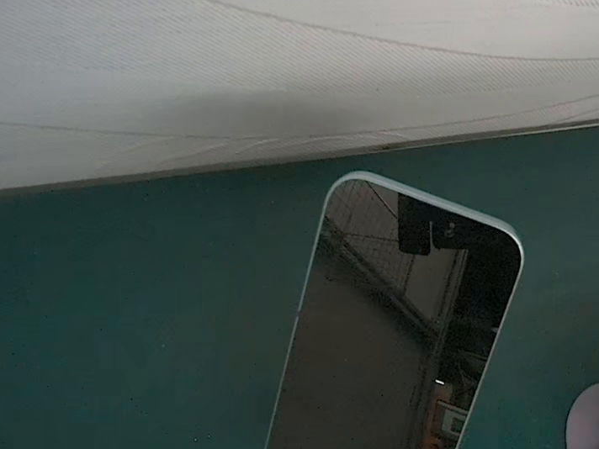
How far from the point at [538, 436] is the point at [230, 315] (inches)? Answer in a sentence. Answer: Measured point to point, the point at [230, 315] and the point at [538, 436] are 7.6in apart.
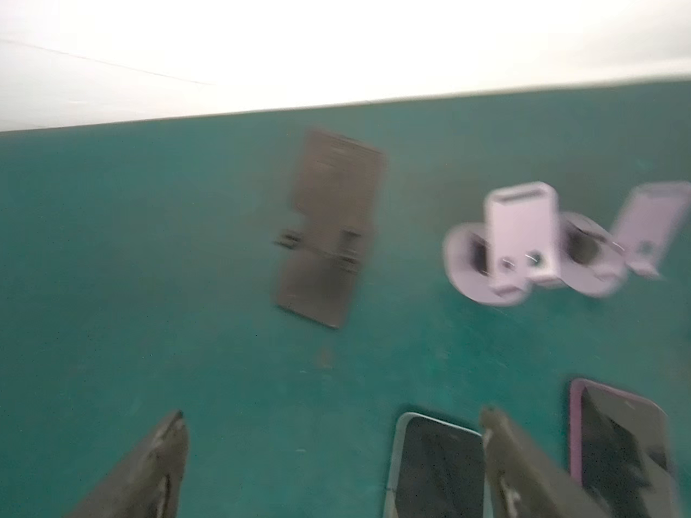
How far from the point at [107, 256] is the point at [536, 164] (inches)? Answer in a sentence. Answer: Measured point to point, the point at [536, 164] and the point at [107, 256] are 19.2in apart.
